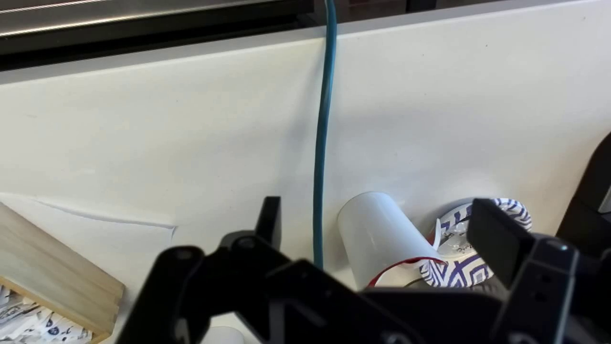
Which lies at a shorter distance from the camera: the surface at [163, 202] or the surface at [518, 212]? The surface at [163, 202].
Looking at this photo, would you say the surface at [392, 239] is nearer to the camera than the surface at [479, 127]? Yes.
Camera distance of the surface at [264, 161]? About 343 mm.
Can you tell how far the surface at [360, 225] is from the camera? About 361 mm.
